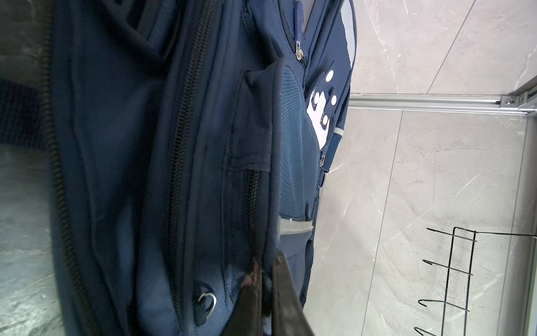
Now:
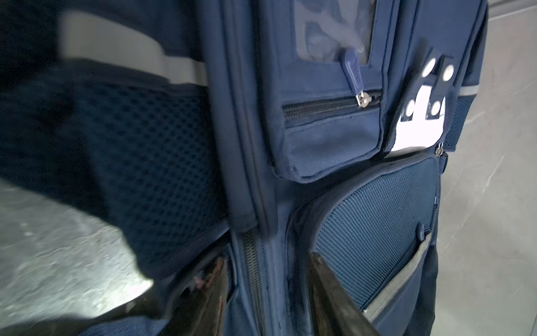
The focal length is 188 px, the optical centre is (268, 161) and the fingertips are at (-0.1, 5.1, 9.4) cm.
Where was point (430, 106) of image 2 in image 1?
[323, 115]
